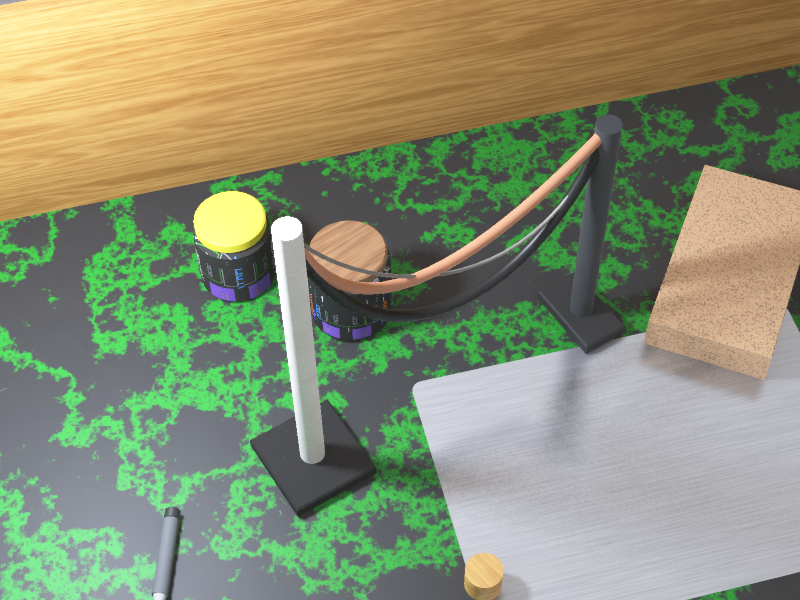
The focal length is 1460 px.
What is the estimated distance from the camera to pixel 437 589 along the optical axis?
1.412 m

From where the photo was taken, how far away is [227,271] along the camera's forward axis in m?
1.571

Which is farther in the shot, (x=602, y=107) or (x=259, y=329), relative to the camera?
(x=602, y=107)

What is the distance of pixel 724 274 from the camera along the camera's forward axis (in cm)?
158.3

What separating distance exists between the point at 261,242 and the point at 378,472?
0.280 meters

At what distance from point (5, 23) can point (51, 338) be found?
0.345m

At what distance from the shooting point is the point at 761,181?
1.662m

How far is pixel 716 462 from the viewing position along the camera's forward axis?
58.74 inches

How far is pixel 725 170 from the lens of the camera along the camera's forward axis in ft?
5.487

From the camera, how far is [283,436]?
59.02 inches

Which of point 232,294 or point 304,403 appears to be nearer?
point 304,403

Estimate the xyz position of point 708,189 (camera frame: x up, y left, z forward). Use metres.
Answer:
(0.126, -0.351, 1.656)

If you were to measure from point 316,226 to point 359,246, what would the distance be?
16.9 centimetres

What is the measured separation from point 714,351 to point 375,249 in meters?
0.376

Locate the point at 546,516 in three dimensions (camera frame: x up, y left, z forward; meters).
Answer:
(-0.217, -0.147, 1.457)

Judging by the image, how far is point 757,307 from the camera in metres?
1.556

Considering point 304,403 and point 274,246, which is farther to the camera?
point 304,403
